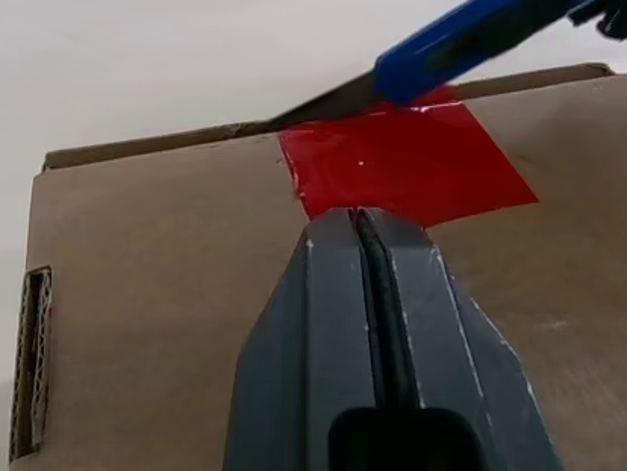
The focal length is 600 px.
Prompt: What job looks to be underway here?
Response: Something is being used to cut open a taped cardboard box.

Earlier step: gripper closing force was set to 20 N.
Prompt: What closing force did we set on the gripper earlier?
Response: 20 N

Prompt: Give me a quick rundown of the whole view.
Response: A brown cardboard box fills most of the view, with a piece of shiny red tape over its top edge. A blue-handled cutter reaches in from the upper right with its blade by the tape. Dark grey gripper jaws point in from the bottom, and the background is a plain pale surface.

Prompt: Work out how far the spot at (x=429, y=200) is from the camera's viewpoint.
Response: 12.0 cm.

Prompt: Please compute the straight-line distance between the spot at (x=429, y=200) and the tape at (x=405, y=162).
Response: 1.1 cm.

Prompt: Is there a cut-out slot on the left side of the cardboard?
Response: Yes, there's a slot at the left edge.

